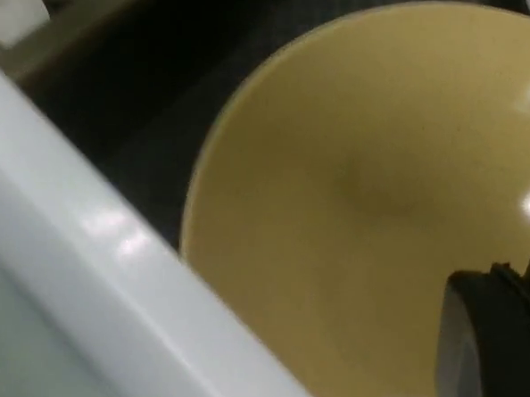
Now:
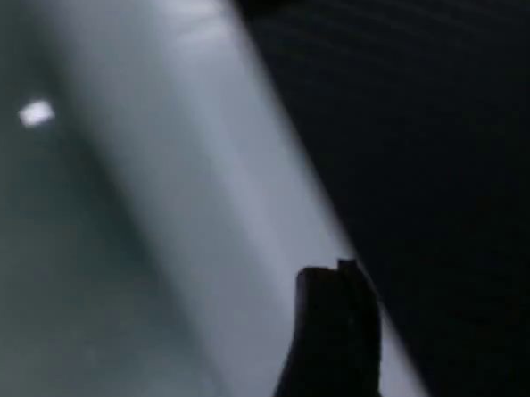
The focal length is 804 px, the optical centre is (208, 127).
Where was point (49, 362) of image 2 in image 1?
out of view
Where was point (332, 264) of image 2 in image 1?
on the gripper
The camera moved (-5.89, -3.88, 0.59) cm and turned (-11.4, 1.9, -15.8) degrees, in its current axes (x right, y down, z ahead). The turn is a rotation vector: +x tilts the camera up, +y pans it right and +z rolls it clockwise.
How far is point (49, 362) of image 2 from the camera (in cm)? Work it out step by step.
Match in image 1: out of view, so can't triangulate
Depth by eye ≈ 32.9 cm
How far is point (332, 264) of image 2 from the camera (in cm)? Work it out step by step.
Match in image 1: it moves with the camera, so can't triangulate
Depth by eye ≈ 21.4 cm
